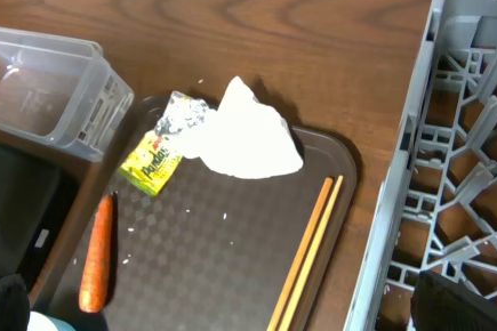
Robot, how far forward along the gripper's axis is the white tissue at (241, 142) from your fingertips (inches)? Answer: 12 inches
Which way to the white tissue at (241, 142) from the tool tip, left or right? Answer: right
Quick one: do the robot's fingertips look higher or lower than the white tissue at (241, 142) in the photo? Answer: lower
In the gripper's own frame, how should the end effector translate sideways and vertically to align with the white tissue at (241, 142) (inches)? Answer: right by 1 inch, then down by 3 inches
